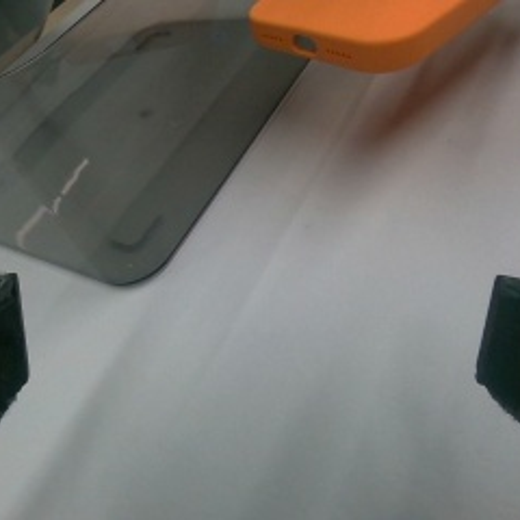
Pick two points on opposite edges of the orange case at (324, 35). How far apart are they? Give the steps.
Real span ≈ 7.0 cm
Edge pixels: (254, 35), (453, 35)
Span in the image = 453 − 254 = 199 px
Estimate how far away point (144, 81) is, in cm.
17.3
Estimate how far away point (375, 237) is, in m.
0.18
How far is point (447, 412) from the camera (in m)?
0.13
